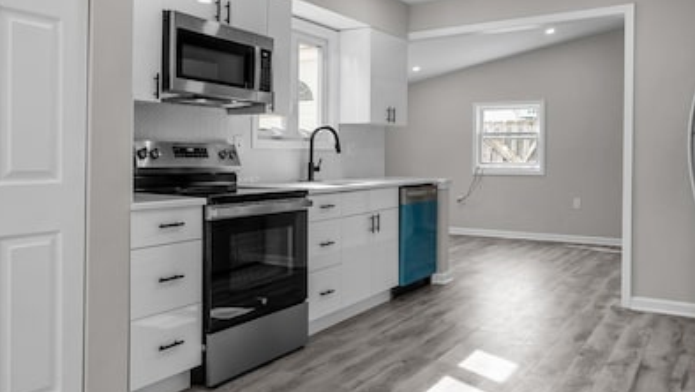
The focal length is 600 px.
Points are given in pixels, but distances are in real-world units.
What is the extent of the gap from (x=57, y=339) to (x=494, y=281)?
3.81 metres

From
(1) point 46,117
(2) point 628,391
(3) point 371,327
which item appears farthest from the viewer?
(3) point 371,327

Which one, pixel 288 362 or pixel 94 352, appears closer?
pixel 94 352

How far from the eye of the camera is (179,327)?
2733mm

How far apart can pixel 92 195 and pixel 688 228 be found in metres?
3.76

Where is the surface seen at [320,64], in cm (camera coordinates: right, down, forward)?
(-22, -107, 481)

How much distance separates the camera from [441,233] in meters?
5.09

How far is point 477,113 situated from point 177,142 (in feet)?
18.8

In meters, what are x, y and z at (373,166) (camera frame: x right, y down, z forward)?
(0.23, -0.26, 5.34)

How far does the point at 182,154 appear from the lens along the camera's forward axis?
328 cm

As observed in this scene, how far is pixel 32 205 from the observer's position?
2.15 metres

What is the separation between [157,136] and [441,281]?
2802 mm

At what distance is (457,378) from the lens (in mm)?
2979

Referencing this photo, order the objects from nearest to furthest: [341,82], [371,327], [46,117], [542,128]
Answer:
[46,117]
[371,327]
[341,82]
[542,128]

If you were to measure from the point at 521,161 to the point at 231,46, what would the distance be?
569 cm

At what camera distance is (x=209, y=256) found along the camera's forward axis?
2818mm

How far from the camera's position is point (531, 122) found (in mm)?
7969

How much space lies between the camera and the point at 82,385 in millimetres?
2344

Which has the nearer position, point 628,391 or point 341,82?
point 628,391

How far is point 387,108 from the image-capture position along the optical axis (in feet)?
16.3

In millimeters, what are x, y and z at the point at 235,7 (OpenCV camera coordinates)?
(-644, -1084, 3413)

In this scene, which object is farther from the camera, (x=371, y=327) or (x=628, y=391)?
(x=371, y=327)

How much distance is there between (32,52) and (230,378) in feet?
5.56
